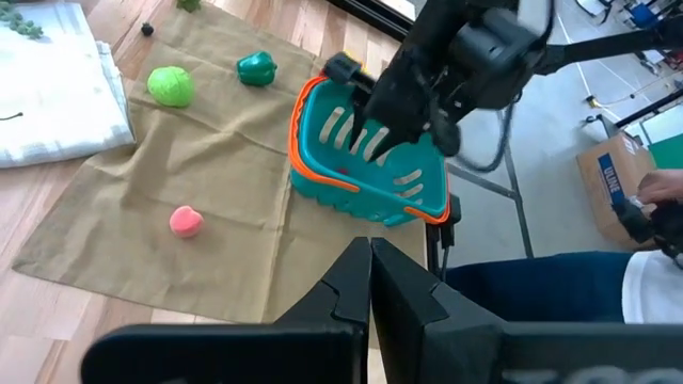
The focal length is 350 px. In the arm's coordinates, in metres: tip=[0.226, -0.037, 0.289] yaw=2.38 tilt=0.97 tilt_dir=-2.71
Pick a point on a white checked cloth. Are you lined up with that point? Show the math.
White checked cloth: at (60, 75)
Spot straight below the gripper: (211, 349)
Offset right in the picture ≈ -0.207 m
Offset up in the picture ≈ 0.257 m
Picture right, in the arm's axes = (cos(yaw), sin(yaw)) = (cos(2.38), sin(2.38)) = (-0.724, 0.690)
Picture up, in the arm's axes = (-sin(yaw), cos(yaw)) = (-0.690, -0.724)
Move = offset right * picture right + offset up * picture up = -0.207 * (-0.724, 0.690) + 0.257 * (-0.690, -0.724) = (-0.027, -0.329) m
New position = tip + move = (0.226, -0.037) + (-0.027, -0.329) = (0.199, -0.366) m
Distance to move = sqrt((-0.027)^2 + (-0.329)^2) = 0.330 m
Lined up (within 0.02 m)? 0.330 >= 0.02, so no
